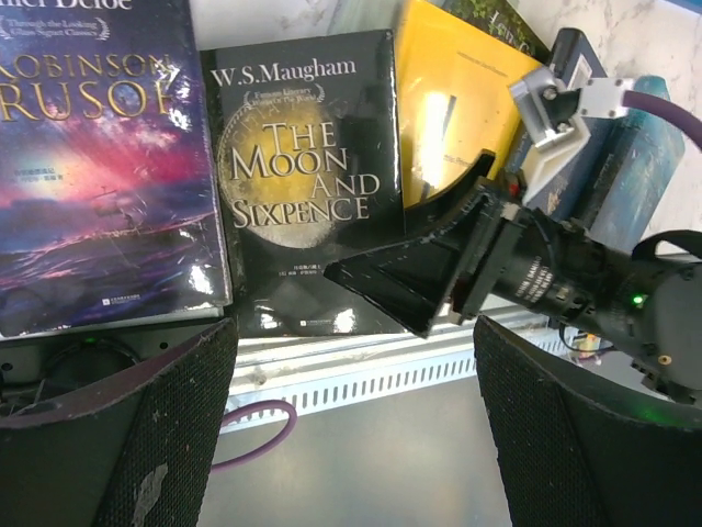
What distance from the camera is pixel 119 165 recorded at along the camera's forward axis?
0.269 metres

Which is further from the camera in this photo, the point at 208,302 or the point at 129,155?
the point at 208,302

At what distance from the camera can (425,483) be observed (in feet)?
1.820

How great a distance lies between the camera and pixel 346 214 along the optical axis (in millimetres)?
319

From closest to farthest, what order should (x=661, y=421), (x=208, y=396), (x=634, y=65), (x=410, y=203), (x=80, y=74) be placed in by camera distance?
(x=661, y=421)
(x=208, y=396)
(x=80, y=74)
(x=410, y=203)
(x=634, y=65)

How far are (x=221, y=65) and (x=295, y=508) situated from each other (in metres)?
0.441

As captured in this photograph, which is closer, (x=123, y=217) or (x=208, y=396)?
(x=208, y=396)

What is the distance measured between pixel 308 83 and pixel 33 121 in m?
0.166

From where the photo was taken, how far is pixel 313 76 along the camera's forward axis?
284mm

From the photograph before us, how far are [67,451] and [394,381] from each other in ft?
1.417

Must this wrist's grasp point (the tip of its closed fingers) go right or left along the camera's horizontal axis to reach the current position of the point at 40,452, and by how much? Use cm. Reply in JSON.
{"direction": "left", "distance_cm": 4.1}

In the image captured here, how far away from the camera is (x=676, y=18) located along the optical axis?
49.5 centimetres

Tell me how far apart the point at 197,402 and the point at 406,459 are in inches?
18.45

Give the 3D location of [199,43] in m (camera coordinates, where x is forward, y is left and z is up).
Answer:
(0.295, 0.110, 0.154)

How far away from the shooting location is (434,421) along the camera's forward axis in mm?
525

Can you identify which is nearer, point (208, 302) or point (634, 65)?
point (208, 302)

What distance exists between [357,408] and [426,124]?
298 millimetres

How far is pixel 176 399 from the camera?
0.322 feet

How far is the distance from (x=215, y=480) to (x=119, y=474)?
15.18 inches

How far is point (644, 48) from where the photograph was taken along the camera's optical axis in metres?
0.489

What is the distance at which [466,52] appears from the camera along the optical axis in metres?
0.329

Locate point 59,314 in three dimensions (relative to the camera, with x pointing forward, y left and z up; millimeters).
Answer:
(289, 203, -33)

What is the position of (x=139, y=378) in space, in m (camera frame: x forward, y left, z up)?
(0.089, 0.046, -0.023)

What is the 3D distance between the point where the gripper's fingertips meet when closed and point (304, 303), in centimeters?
19.8

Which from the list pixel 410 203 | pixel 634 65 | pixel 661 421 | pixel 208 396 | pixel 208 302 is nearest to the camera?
pixel 661 421

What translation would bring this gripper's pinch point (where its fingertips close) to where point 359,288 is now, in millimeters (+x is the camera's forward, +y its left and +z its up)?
(129, -3, 4)

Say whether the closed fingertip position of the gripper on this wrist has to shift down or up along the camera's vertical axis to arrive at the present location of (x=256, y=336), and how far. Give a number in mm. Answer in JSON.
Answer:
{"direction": "down", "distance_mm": 39}
